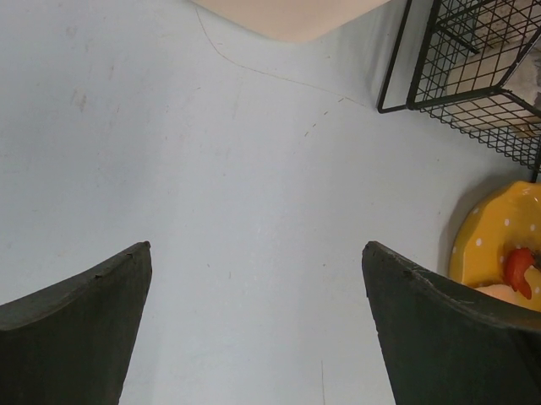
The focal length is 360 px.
tool tip to the yellow plate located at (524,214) (m) ... 0.40
